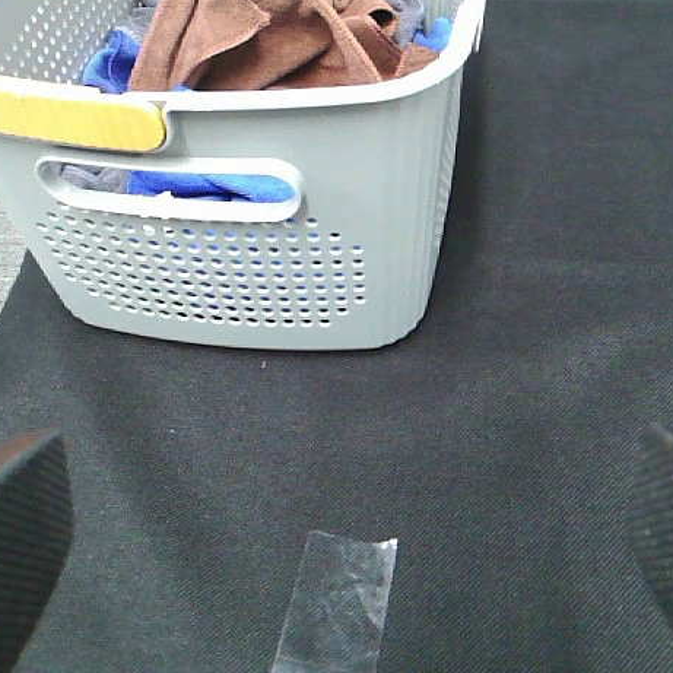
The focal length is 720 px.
Relative to my fingertips, how far to the side is the orange handle near <19, 97>?
left by 130 millimeters
how far should the hand go to the side and up or down to be in front of the brown plush towel near <267, 29>
left by 46 millimeters / up by 64 millimeters
Are the gripper fingertips closer than 150 millimeters to the grey perforated basket near <250, 248>? Return a boolean.
false
In the wrist cam view, is the orange handle near <19, 97> up or down from where the gripper points, and by how much?
up by 42 millimeters
What depth does the camera see the orange handle near <19, 97> at?
292 millimeters
How far forward must the end effector still travel before its fingertips come level with the brown plush towel near <267, 29>?
381 millimeters
